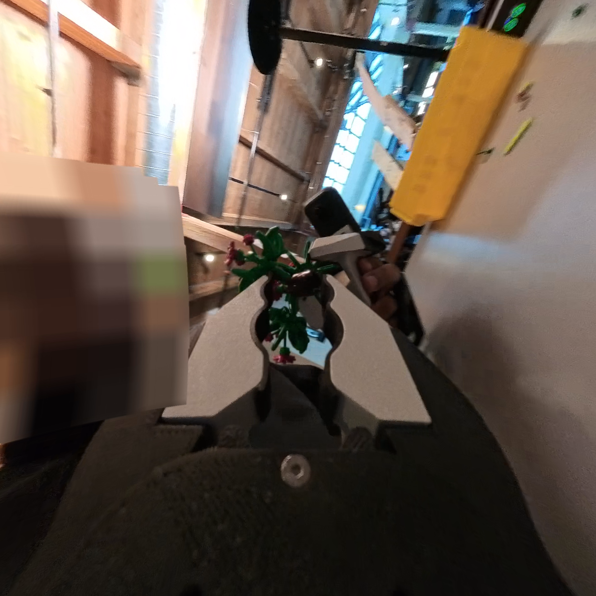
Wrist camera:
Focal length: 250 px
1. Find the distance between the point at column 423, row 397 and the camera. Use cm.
In this image, the depth of the point at column 423, row 397 is roughly 6.8 cm.
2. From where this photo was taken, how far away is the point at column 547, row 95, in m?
In camera coordinates, the point at column 547, row 95 has a depth of 0.224 m.
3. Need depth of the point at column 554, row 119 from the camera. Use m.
The point at column 554, row 119 is at a depth of 0.189 m.
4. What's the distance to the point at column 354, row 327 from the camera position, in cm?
From the lens, the point at column 354, row 327 is about 9.3 cm away.
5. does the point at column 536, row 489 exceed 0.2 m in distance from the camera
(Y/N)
N
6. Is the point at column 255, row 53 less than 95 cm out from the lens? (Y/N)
N
